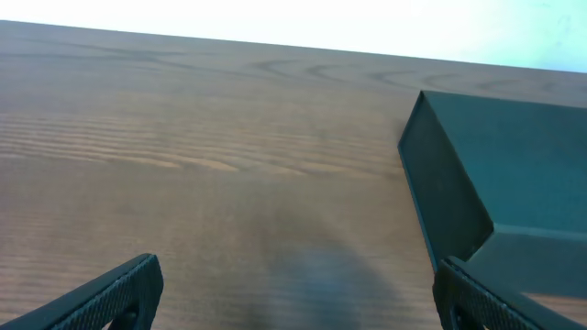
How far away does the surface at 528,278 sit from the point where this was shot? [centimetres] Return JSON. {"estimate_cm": 23.2}
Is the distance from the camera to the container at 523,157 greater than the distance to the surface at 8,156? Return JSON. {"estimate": false}
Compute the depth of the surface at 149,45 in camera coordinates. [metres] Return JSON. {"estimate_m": 0.531}
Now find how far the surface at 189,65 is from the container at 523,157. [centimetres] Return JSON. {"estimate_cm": 46.4}
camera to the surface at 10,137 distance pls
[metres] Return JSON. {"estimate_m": 0.326}
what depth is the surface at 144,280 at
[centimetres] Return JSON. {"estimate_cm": 8.6}
